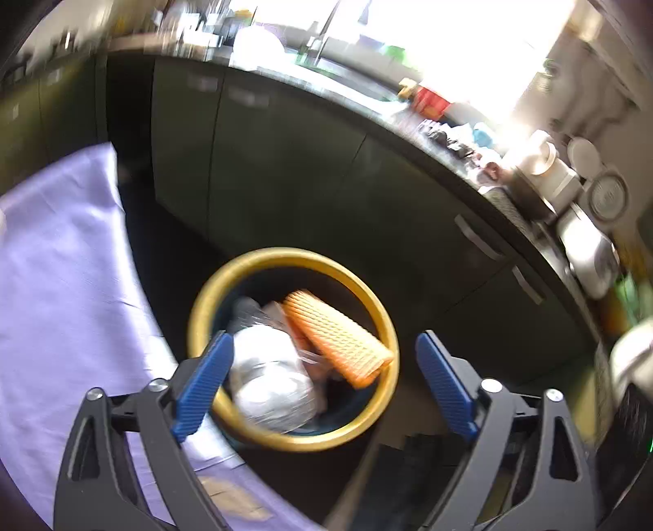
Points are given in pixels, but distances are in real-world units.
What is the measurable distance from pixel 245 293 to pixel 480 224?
44.5 cm

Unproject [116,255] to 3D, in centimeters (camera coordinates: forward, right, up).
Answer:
(17.2, -19.1, 1.1)

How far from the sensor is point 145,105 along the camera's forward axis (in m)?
0.631

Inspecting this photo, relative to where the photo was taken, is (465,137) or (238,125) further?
(465,137)

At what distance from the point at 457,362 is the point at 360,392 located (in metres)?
0.239

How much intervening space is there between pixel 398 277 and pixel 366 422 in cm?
44.3

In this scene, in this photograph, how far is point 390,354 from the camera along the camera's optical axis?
10.22 inches

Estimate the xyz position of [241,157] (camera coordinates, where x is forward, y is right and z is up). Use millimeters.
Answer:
(606, -223, 298)

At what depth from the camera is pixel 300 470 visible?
2.078ft

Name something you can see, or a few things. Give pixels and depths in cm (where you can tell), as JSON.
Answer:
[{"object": "yellow-rimmed trash bin", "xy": [380, 315], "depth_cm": 30.8}, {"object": "orange foam net sleeve", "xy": [337, 337]}, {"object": "clear plastic bottle", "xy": [269, 376]}, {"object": "lilac flowered cloth", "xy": [61, 266]}]

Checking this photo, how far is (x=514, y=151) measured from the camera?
23.63 inches

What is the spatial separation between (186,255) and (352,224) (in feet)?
2.350

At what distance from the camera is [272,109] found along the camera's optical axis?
18.82 inches

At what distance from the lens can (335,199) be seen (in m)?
0.563

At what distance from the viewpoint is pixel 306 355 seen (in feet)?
0.839

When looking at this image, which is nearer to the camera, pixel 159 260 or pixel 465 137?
pixel 465 137

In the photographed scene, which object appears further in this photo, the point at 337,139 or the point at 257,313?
the point at 337,139

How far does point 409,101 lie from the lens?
69.9cm
